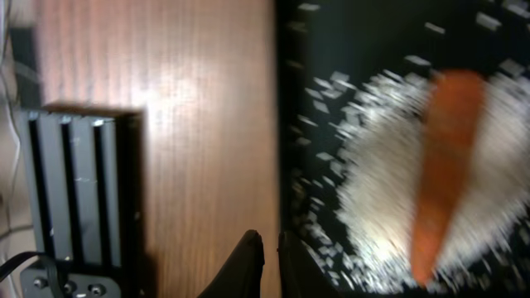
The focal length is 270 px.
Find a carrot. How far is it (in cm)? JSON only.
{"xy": [457, 100], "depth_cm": 15.7}
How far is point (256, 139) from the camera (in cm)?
17.3
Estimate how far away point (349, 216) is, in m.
0.182
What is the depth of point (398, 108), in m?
0.163
